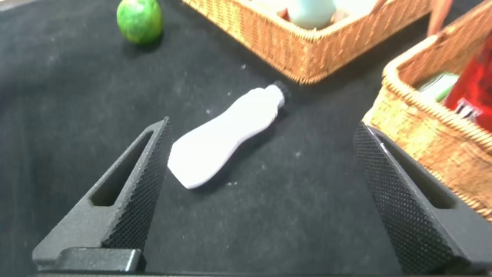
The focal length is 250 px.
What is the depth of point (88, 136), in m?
0.29
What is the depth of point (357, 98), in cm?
29.5
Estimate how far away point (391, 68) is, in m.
0.22
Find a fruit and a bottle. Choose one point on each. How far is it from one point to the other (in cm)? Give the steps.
Fruit: pixel (138, 18), depth ≈ 36.0 cm
Bottle: pixel (223, 138), depth ≈ 23.9 cm
Offset across the image ≈ 22.0 cm
Depth offset = 36.0 - 23.9 = 12.1 cm
Distance = √(offset across the image² + depth offset²) = √(22.0² + 12.1²) = 25.1 cm
